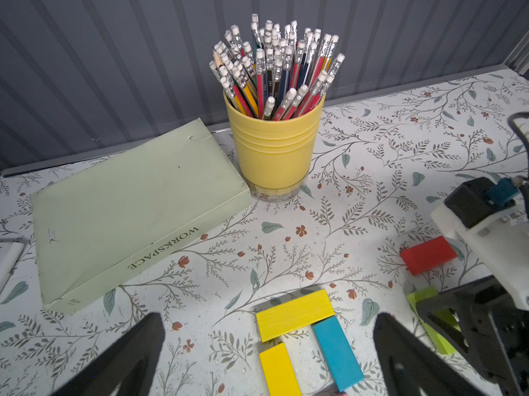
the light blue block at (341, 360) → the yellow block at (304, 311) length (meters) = 0.06
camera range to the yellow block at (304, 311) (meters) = 0.26
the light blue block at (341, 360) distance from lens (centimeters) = 24
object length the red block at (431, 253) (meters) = 0.06
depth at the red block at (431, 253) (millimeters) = 290
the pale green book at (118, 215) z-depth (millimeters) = 305
